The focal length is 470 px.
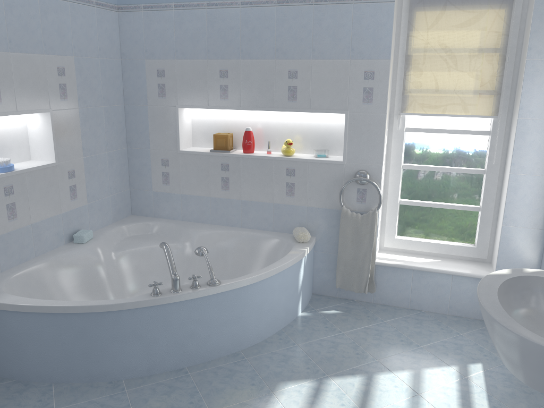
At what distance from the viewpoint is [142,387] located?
7.97 feet

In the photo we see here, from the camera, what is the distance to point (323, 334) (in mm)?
2950

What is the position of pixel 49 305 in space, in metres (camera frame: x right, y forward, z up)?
(-1.10, 2.33, -0.50)

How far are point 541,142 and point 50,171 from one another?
301cm

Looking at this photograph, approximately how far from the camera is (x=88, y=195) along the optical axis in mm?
3345

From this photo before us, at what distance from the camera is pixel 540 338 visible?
1.34 meters

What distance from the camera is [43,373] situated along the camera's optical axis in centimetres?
244

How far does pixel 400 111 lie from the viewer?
124 inches

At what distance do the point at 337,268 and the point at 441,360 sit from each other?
92cm

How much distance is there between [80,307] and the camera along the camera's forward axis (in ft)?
7.66

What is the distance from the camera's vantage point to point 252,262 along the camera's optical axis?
3434mm

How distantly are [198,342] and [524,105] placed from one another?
2.32m

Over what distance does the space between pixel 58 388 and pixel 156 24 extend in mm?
2448

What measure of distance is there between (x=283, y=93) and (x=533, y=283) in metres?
1.99

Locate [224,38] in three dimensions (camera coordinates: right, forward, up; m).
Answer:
(-0.33, 3.25, 1.14)

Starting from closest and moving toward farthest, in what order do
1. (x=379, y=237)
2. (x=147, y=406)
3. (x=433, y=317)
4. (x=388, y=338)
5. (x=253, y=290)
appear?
(x=147, y=406), (x=253, y=290), (x=388, y=338), (x=433, y=317), (x=379, y=237)

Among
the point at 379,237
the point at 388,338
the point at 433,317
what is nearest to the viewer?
the point at 388,338

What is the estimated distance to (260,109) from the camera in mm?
3283

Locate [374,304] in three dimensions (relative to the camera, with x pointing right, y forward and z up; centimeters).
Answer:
(73, 335, -71)

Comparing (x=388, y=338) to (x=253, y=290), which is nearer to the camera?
(x=253, y=290)

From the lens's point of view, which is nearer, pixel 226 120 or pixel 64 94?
pixel 64 94

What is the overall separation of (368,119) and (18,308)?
7.53 ft

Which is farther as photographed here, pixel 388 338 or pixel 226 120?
pixel 226 120
